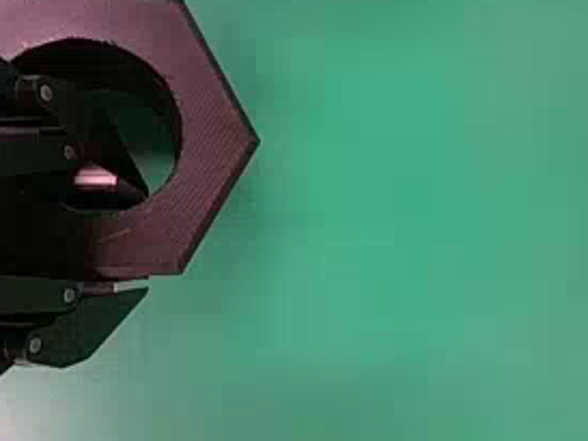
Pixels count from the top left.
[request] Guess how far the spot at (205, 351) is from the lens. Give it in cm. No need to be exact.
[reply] 25
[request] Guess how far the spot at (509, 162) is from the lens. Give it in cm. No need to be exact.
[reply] 29
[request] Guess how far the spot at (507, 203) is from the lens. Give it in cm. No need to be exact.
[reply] 29
